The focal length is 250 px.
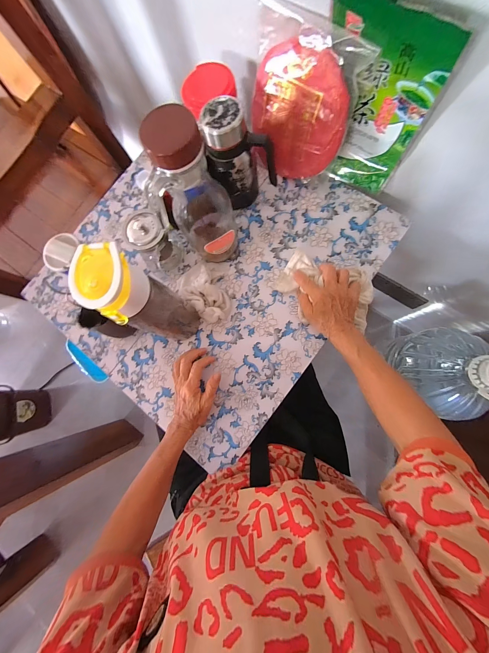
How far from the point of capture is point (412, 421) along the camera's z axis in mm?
312

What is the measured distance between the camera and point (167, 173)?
0.286 m

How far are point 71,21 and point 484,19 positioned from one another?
37.18 inches

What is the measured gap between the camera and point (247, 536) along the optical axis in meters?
0.249

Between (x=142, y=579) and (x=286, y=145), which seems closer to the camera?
(x=142, y=579)

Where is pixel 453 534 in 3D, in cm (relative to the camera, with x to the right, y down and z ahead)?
(16.2, 16.1, 19.0)

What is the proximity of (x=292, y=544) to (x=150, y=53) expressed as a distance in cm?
92.3

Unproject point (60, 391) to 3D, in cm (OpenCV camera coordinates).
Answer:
(-87.5, 30.7, 116.6)

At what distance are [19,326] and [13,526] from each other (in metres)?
1.015

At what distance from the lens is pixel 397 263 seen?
68.8cm

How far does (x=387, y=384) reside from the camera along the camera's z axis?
0.340 m

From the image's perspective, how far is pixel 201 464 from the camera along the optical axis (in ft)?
1.431

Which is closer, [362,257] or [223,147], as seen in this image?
[223,147]

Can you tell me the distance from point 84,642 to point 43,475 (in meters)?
0.591

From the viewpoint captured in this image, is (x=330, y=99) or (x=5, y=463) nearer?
(x=330, y=99)

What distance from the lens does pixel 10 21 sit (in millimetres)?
417

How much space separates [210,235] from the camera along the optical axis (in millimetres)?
481

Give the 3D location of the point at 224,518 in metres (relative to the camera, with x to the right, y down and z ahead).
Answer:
(-0.024, 0.224, 0.286)

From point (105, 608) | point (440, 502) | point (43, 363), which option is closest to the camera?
point (440, 502)

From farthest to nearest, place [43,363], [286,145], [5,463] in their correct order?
[43,363] > [5,463] > [286,145]

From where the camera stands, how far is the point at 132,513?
0.336m

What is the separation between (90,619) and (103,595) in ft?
0.063

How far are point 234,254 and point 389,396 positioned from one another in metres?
0.366
